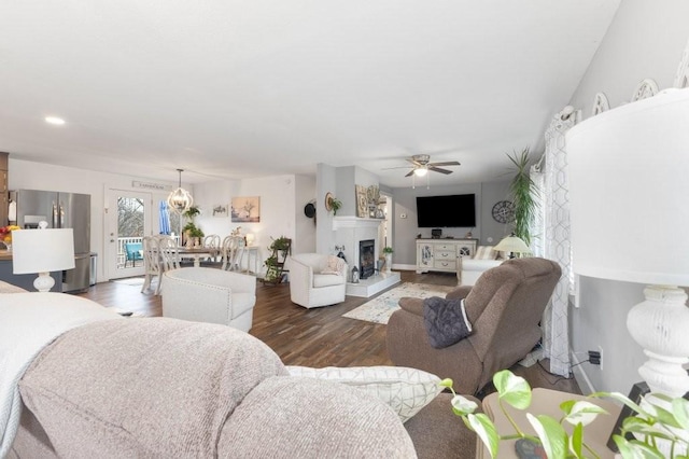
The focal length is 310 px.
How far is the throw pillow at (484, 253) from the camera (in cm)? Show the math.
Edges: (475, 253), (497, 253)
Actual size: about 36.0 cm
Apparent size = 497 - 475 = 22 px
Depth = focal length * actual size / apparent size = 310 * 36.0 / 22 = 507.3 cm
